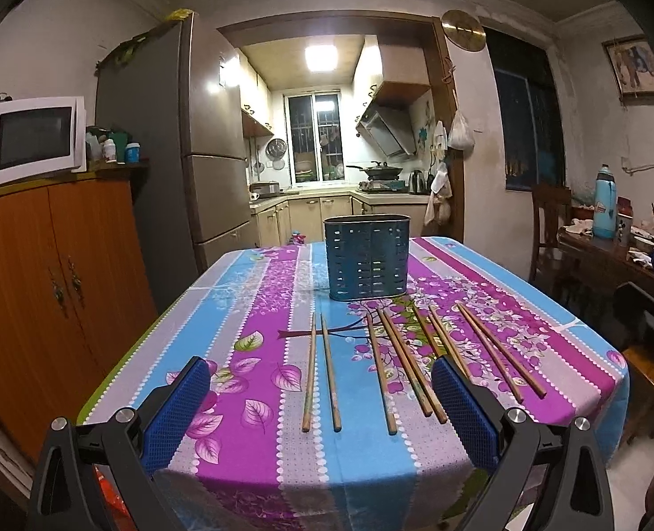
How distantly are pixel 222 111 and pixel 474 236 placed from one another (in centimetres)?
165.8

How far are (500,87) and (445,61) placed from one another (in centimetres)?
50.2

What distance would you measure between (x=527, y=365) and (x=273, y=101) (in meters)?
4.013

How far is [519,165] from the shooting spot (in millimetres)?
1551

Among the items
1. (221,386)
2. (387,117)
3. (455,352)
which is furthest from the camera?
(387,117)

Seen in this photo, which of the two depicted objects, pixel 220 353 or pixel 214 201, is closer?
pixel 220 353

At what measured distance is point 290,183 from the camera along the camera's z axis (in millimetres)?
3644

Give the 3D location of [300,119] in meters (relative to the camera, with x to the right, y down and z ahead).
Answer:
(-0.362, -2.062, 3.473)

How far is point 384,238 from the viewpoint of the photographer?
453 millimetres

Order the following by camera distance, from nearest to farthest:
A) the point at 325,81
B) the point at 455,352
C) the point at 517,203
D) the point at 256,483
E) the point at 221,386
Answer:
1. the point at 256,483
2. the point at 221,386
3. the point at 455,352
4. the point at 517,203
5. the point at 325,81

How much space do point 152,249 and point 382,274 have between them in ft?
3.247

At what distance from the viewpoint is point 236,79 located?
119.0 cm

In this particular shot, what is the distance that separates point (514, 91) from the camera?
1384 millimetres

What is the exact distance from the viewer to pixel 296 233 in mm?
3282

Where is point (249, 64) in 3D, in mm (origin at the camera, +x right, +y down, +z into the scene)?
(-770, -2066, 2164)

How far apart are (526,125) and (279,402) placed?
7.635 feet

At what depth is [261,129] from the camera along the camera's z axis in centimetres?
296.1

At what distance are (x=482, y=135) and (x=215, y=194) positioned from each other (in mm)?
1626

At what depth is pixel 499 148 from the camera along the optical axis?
1464 millimetres

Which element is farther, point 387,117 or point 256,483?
point 387,117

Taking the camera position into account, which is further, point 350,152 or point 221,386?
point 350,152

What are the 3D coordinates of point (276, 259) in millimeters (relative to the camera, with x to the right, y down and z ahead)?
(-142, -17, 768)

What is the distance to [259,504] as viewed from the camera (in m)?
0.170
